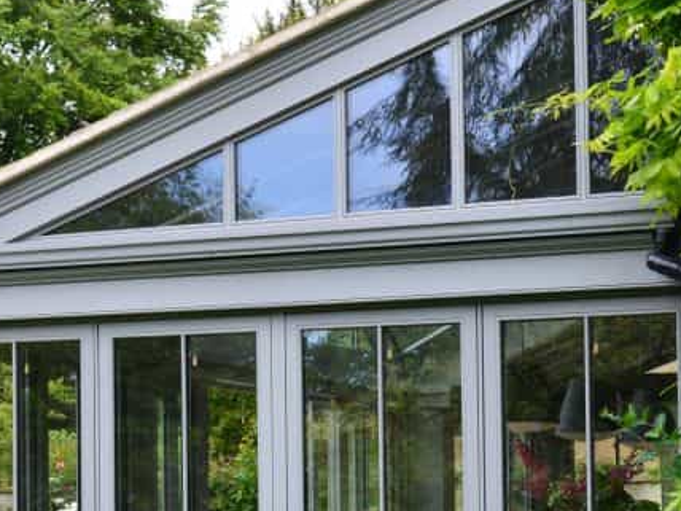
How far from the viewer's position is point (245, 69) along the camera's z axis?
798 centimetres

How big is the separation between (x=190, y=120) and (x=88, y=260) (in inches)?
33.4

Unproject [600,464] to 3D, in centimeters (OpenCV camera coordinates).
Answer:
(112, 90, 724)

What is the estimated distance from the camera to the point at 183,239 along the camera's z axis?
26.4ft

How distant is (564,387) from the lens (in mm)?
7341

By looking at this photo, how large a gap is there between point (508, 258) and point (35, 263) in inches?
94.4

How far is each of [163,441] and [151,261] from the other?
2.89ft

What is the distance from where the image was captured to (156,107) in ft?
26.6

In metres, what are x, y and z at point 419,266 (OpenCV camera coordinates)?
(0.35, 0.05, 7.58)

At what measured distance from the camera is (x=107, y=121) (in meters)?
8.26

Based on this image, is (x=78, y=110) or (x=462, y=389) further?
(x=78, y=110)

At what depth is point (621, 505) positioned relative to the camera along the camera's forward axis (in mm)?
7198

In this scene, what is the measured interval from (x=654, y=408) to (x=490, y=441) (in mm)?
733

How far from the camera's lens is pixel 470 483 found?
24.4 feet

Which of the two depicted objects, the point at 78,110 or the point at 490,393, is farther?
the point at 78,110

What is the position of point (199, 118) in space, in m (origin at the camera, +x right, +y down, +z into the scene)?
(-0.68, -0.66, 8.08)

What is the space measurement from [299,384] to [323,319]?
1.08ft

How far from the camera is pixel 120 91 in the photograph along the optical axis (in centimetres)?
2930

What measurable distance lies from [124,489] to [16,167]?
1701 millimetres

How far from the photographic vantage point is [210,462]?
26.2 feet
